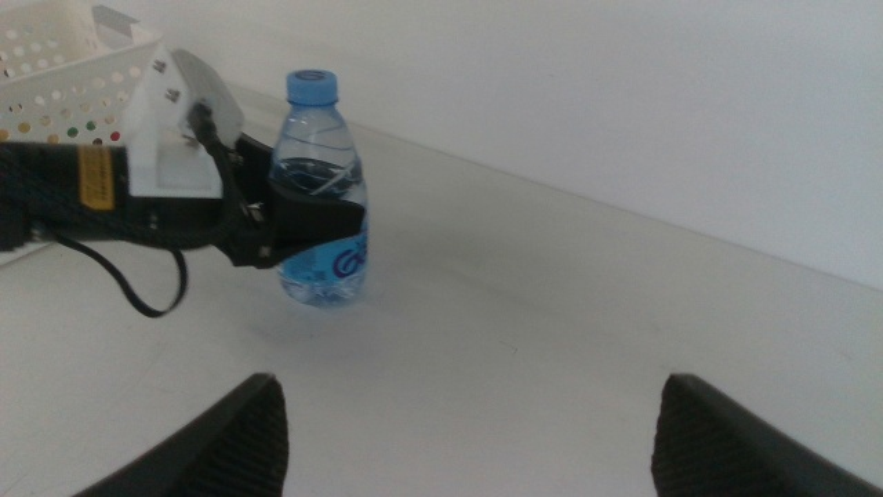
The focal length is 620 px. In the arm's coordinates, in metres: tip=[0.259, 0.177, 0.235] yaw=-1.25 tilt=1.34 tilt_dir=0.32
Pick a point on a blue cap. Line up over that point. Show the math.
Blue cap: pixel (311, 83)
Going straight down, the gripper lands: below the picture
Error right in the picture ~ -0.088 m
Error up in the picture ~ 0.293 m
Picture right, in the arm's axes = (cos(yaw), sin(yaw)) = (cos(-1.25), sin(-1.25)) = (0.315, -0.949)
Picture up, in the arm's axes = (-sin(yaw), cos(yaw)) = (0.949, 0.315)
Move = error right * picture right + error up * picture up = -0.088 * (0.315, -0.949) + 0.293 * (0.949, 0.315) = (0.250, 0.176) m
New position = tip + move = (0.259, 0.177) + (0.250, 0.176) = (0.509, 0.353) m
Length of the move = sqrt(0.250**2 + 0.176**2) = 0.306 m
Lined up already (within 0.02 m)? 0.306 >= 0.02, so no
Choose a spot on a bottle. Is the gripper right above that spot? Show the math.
Bottle: pixel (318, 163)
Going straight down, the gripper lands: below the picture
Error right in the picture ~ -0.086 m
Error up in the picture ~ 0.277 m
Picture right, in the arm's axes = (cos(yaw), sin(yaw)) = (cos(-1.25), sin(-1.25)) = (0.315, -0.949)
Picture up, in the arm's axes = (-sin(yaw), cos(yaw)) = (0.949, 0.315)
Move = error right * picture right + error up * picture up = -0.086 * (0.315, -0.949) + 0.277 * (0.949, 0.315) = (0.236, 0.169) m
New position = tip + move = (0.259, 0.177) + (0.236, 0.169) = (0.495, 0.346) m
Length of the move = sqrt(0.236**2 + 0.169**2) = 0.290 m
Lined up (within 0.02 m)? 0.290 >= 0.02, so no
